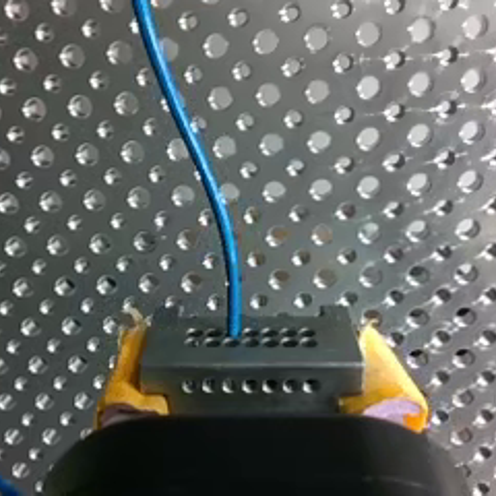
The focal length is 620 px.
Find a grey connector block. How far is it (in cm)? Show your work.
Position in the image: (277, 370)
Edges: (141, 362), (360, 359)
Span in the image = sqrt((360 - 141)**2 + (362 - 359)**2) = 219 px
Actual span ~ 4.0 cm
Depth = focal length * actual span / span in the image = 620 * 4.0 / 219 = 11.3 cm
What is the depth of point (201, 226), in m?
0.274
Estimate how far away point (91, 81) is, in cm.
26.0
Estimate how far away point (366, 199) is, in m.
0.263
